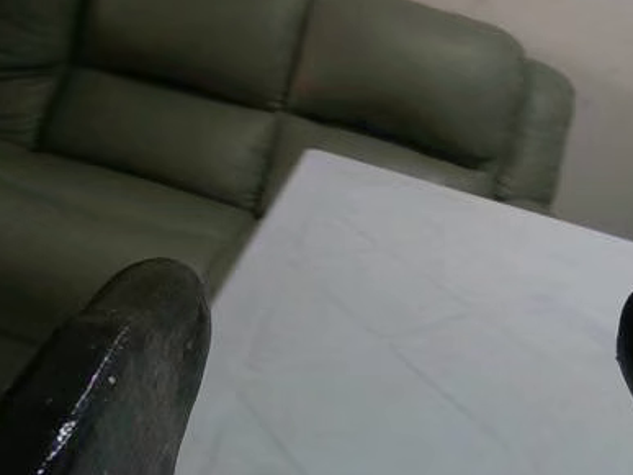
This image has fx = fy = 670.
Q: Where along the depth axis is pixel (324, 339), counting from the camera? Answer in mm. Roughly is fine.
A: 374
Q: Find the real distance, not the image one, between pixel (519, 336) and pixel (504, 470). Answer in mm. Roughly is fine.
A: 165
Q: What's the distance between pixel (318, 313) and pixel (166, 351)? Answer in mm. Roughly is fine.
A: 321
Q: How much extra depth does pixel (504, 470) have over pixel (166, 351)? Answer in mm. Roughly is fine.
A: 219
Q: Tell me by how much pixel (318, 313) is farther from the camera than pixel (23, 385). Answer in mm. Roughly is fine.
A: 334
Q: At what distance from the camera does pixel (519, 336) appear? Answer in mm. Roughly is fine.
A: 453
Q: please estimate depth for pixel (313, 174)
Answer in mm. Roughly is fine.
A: 710
